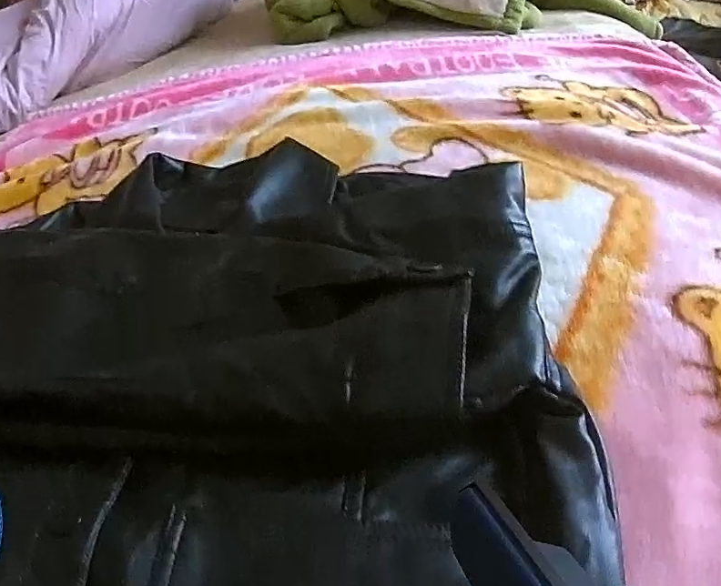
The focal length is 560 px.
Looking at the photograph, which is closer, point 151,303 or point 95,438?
point 95,438

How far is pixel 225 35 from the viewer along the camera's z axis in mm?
1075

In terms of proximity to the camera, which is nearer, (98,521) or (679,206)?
(98,521)

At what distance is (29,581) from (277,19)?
3.170 feet

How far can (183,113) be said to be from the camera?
0.63 meters

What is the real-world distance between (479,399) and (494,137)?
0.32 metres

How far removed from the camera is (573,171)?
43.1cm

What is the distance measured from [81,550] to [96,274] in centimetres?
18.7

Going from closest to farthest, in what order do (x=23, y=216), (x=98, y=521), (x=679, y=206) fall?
(x=98, y=521) → (x=679, y=206) → (x=23, y=216)

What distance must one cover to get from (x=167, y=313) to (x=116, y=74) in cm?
87.3

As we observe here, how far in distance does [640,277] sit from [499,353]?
14.0 cm

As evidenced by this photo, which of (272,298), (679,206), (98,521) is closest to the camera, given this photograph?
(98,521)

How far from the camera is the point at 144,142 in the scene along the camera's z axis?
0.56 meters

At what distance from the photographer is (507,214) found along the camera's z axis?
31.7 centimetres

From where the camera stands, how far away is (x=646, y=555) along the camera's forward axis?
0.19m

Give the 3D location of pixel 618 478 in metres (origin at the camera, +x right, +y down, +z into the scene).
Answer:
(0.118, 0.077, 0.219)

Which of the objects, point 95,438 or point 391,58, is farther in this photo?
point 391,58

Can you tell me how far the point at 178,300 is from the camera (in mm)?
306

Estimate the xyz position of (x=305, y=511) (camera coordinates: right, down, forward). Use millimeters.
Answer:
(-20, 88, 214)

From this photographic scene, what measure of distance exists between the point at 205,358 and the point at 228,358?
0.01 meters

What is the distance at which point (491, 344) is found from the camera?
25.6 cm

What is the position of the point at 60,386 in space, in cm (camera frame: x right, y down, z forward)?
(-14.3, 4.5, 23.8)

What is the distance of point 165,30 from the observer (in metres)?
1.00
